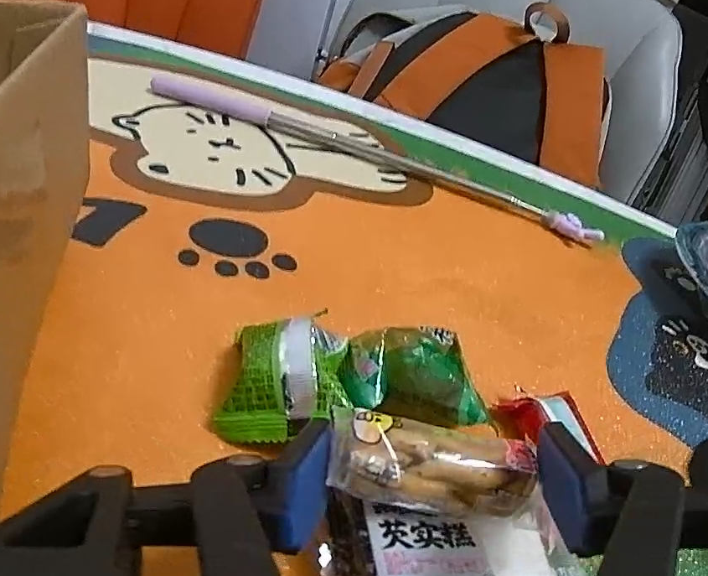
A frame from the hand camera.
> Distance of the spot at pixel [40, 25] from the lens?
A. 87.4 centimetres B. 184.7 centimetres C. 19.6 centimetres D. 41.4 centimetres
C
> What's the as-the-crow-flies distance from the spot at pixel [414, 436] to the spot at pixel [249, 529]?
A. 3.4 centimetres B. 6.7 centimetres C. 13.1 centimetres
B
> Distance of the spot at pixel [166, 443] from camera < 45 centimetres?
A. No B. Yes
B
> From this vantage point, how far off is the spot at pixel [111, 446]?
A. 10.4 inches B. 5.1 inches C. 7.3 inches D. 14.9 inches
C
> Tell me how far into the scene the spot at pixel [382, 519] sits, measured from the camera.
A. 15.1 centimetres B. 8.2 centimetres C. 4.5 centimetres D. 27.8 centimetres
A
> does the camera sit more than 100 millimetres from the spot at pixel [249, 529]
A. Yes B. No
B
